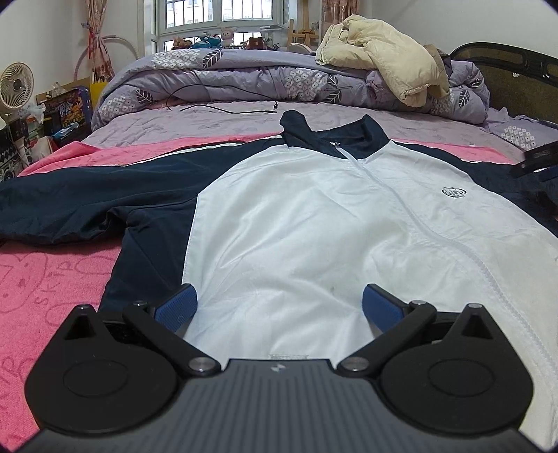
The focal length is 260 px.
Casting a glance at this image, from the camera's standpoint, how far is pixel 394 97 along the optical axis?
0.823 m

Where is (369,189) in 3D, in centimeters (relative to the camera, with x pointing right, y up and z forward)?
(9.5, 4.1, 26.7)

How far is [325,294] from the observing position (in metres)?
0.131

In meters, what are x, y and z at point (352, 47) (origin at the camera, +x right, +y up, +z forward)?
(0.284, 0.716, 0.831)

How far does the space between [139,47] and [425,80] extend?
2338 mm

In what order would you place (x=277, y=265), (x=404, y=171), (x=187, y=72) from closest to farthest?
(x=277, y=265)
(x=404, y=171)
(x=187, y=72)

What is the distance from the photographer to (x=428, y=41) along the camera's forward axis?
1.359m

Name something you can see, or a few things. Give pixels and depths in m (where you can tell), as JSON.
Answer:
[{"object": "bed", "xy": [209, 122], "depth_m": 0.595}, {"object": "pink terry towel", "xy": [42, 279]}]

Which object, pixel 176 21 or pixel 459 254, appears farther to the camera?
pixel 176 21

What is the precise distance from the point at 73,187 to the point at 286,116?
0.327 metres

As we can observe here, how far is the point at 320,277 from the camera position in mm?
141

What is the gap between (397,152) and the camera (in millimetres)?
352

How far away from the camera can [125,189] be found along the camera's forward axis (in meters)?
0.243

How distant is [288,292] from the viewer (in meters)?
0.132

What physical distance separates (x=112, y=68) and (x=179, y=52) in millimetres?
1640

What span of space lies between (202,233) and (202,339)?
85mm

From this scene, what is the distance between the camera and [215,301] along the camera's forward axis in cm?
12.6

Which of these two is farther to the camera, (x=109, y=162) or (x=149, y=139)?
(x=149, y=139)
